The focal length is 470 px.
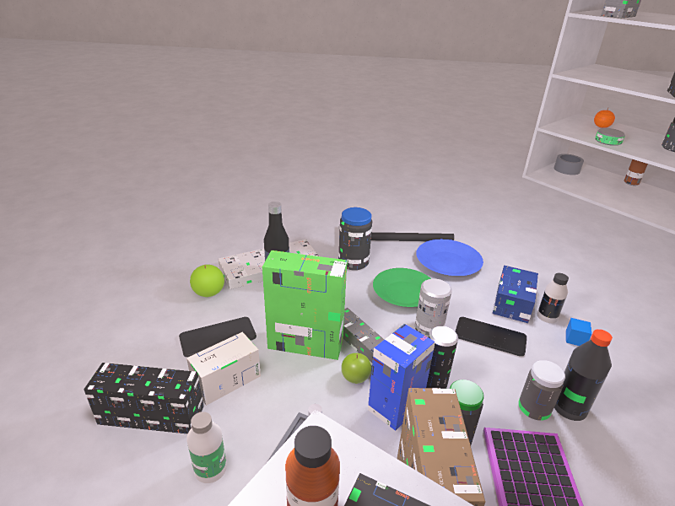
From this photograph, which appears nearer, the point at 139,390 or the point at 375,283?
the point at 139,390

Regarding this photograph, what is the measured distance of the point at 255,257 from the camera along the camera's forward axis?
49.36 inches

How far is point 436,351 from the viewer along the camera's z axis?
869mm

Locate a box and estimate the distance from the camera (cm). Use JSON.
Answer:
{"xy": [440, 443], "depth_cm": 56.9}

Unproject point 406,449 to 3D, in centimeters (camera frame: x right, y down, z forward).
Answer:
(9.4, 26.9, 64.6)

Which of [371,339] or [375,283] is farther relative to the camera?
[375,283]

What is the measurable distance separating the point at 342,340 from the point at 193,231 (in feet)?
2.10

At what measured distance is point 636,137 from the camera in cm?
165.9

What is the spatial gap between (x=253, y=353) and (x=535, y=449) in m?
0.53

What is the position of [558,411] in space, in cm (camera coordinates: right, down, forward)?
(41.9, 30.1, 89.9)

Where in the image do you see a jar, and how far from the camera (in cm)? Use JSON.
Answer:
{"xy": [355, 237], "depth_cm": 120.8}

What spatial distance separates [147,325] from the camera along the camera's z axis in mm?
1064

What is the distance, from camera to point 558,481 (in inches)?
30.09

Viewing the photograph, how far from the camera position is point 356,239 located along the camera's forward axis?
1.21 meters

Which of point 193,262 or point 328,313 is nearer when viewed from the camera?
point 328,313

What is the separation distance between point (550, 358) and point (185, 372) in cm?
75.1

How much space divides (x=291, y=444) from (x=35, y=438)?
1.928 ft

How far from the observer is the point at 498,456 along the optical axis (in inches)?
31.45

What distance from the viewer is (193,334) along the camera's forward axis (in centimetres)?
103.4
